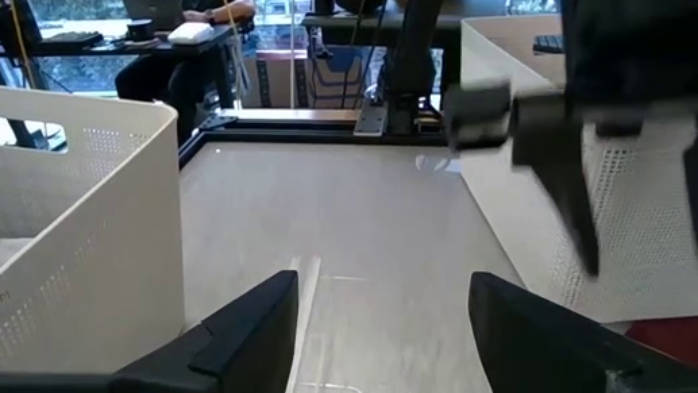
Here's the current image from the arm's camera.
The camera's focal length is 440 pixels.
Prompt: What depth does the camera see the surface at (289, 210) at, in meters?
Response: 0.631 meters

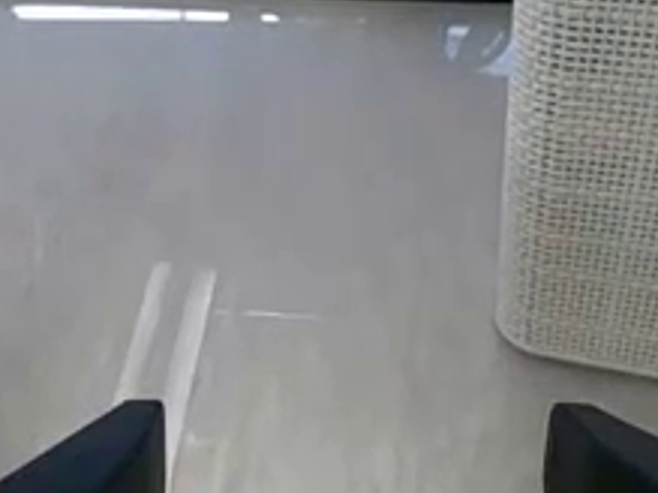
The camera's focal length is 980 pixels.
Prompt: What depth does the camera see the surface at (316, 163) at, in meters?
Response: 0.595 meters

